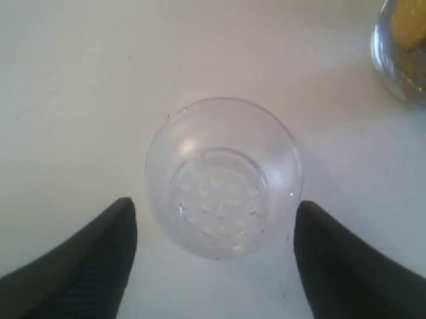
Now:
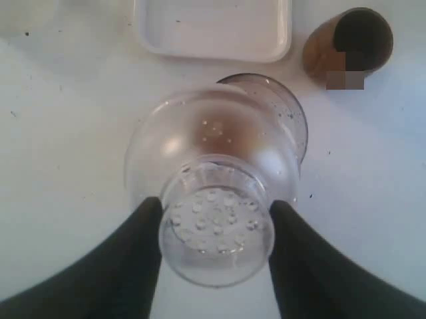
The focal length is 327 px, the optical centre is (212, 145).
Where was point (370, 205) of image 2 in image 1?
out of view
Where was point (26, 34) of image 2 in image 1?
out of view
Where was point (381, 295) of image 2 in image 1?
on the gripper
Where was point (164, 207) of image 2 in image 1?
moved
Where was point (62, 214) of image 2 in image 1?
[136, 128]
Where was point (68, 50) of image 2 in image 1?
out of view
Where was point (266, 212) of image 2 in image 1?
moved
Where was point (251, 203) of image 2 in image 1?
moved
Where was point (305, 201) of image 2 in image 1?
out of view
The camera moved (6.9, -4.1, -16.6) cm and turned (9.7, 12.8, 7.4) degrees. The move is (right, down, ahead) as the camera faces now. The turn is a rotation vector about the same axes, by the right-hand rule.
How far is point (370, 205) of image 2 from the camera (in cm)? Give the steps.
Same point in image 1: out of view, so can't triangulate
Estimated depth ≈ 39.6 cm
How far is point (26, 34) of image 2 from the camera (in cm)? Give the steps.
Same point in image 1: out of view, so can't triangulate
Estimated depth ≈ 35.0 cm
